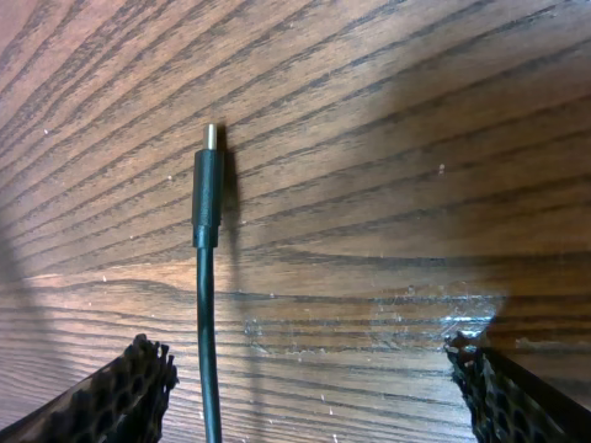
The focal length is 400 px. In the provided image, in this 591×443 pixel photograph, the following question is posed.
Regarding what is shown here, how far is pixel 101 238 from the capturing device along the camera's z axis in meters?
0.16

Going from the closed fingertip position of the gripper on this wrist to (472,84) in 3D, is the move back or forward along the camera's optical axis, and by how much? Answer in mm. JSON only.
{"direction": "back", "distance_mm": 17}

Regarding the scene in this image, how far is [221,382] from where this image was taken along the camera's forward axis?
0.15 metres

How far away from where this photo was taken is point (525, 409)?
2.68 inches

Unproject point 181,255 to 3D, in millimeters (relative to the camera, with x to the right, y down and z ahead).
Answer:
(-38, 11, 136)

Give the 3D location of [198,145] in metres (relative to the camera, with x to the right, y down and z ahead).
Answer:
(-0.028, -0.022, 0.118)

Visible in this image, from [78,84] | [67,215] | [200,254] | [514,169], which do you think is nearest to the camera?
[514,169]

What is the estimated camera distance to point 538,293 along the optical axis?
83mm

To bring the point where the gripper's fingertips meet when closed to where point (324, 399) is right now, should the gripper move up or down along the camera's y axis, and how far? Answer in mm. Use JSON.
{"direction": "down", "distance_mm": 21}

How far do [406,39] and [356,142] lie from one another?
0.080 feet

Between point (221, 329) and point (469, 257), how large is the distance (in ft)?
0.28

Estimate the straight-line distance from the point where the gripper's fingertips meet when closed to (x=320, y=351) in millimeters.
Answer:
24

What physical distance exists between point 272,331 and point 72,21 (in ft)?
0.38

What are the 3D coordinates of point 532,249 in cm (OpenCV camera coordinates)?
(5.0, 0.6, 8.1)

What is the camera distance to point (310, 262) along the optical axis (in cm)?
11.1

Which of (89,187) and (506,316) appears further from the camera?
(89,187)

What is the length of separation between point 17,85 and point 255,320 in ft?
0.40

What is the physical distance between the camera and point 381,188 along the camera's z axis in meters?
0.09

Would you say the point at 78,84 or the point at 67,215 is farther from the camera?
the point at 67,215

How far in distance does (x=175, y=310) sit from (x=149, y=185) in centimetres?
4.6

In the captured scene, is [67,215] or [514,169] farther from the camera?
[67,215]

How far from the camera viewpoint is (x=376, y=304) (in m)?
0.10

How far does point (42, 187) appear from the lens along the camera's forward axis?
165mm

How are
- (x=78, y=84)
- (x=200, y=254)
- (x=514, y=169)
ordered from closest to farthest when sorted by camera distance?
(x=514, y=169) < (x=200, y=254) < (x=78, y=84)

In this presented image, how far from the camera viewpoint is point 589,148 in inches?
2.78

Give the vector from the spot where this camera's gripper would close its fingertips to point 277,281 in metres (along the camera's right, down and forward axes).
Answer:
(-0.012, -0.017, 0.024)

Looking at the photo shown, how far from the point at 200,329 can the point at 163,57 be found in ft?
0.25
